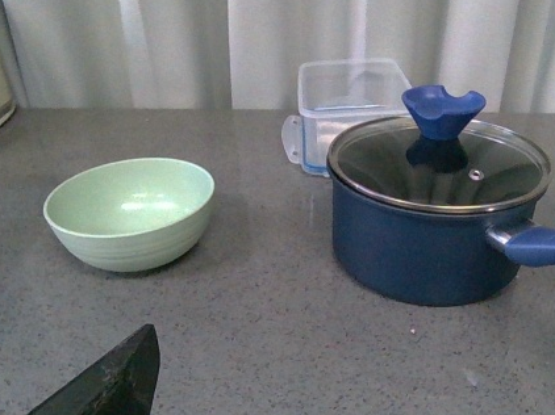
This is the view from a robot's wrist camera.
Operator: Could you say whether the green bowl at [132, 214] or the pot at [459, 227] is closer to the end effector tips?
a. the green bowl b. the pot
Robot: b
